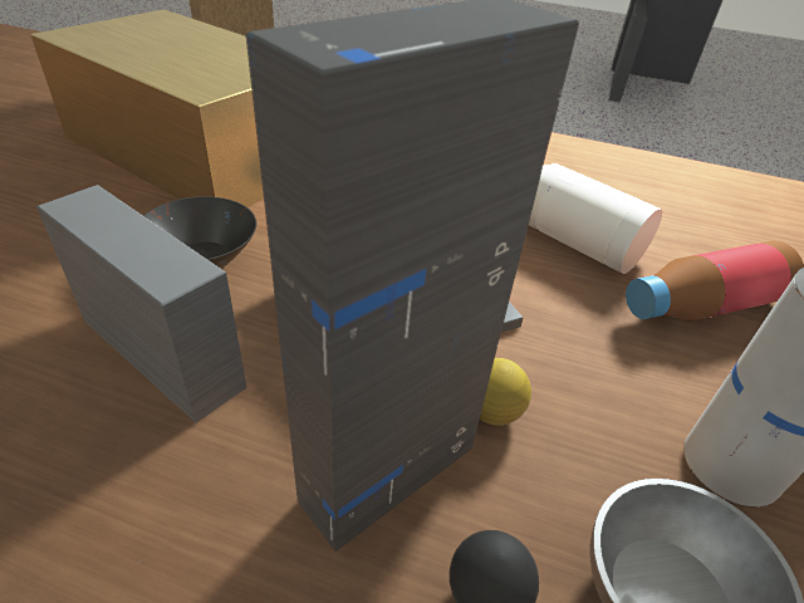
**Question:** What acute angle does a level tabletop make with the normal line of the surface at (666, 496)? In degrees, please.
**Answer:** 13 deg

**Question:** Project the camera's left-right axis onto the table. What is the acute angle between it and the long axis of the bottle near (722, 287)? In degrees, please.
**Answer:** 20 deg

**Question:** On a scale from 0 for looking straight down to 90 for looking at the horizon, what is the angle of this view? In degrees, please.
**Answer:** 49 deg

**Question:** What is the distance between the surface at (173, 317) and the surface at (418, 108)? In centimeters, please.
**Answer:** 18.1 cm

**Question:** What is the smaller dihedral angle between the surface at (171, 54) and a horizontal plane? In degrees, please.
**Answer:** 0 deg

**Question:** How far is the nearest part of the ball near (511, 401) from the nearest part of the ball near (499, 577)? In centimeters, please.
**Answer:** 7.0 cm

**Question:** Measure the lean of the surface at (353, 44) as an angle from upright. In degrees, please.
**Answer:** 90 deg

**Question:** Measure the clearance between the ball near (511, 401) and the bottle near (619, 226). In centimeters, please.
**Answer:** 15.9 cm

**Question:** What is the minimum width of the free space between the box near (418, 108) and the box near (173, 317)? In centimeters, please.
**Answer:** 8.0 cm

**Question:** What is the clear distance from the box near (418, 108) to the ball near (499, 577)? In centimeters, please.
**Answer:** 4.1 cm

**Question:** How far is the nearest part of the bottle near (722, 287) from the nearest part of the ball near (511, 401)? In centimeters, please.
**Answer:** 12.2 cm

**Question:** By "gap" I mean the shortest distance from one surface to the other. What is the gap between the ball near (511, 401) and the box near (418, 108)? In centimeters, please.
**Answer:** 1.0 cm

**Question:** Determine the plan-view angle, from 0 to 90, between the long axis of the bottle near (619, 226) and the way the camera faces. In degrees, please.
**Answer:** 48 deg

